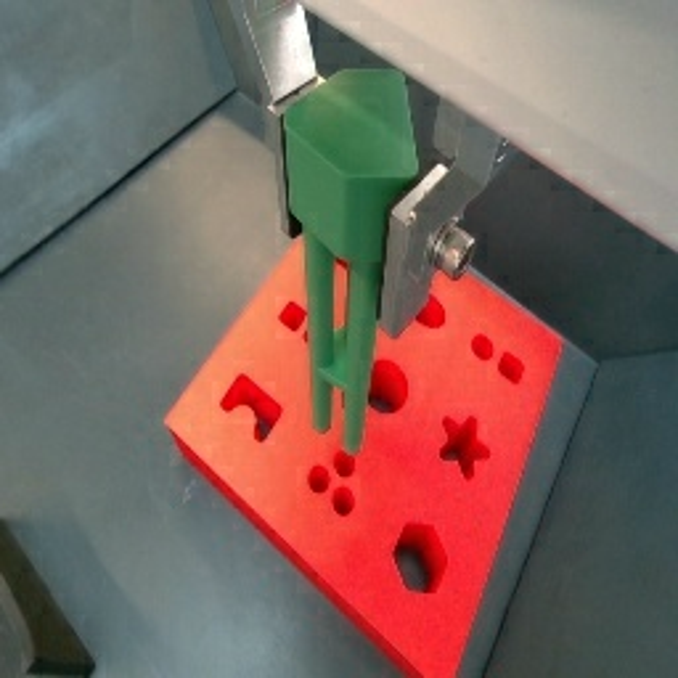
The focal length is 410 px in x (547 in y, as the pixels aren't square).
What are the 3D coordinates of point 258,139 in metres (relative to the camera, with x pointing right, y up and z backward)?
(-0.089, 0.183, -0.504)

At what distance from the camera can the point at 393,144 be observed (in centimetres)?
11.6

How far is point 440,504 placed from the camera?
284 millimetres

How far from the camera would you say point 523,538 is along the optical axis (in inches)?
12.82

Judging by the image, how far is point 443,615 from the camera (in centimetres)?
25.6

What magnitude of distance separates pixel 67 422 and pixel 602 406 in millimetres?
462

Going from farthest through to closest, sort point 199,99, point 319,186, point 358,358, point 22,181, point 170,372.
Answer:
1. point 199,99
2. point 22,181
3. point 170,372
4. point 358,358
5. point 319,186

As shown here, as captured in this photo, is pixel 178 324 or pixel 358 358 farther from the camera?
pixel 178 324

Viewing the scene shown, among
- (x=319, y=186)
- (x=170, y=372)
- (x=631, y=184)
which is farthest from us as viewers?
(x=170, y=372)

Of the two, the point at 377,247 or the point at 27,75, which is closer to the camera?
the point at 377,247

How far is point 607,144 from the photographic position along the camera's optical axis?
0.203 ft

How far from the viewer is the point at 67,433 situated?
34.4 centimetres

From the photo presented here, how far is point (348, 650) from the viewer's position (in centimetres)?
29.0

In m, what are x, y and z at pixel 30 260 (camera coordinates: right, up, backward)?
(-0.305, 0.059, -0.415)

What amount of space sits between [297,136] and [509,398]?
0.862 feet

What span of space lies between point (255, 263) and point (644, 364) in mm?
368

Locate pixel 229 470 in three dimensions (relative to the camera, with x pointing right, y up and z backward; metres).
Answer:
(-0.071, -0.069, -0.287)

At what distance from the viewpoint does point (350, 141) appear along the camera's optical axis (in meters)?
0.12

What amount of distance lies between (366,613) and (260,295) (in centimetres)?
20.0

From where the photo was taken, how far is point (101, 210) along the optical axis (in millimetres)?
445

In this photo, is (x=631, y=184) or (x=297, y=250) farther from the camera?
(x=297, y=250)

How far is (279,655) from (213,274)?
0.27 metres

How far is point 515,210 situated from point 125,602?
1.317ft
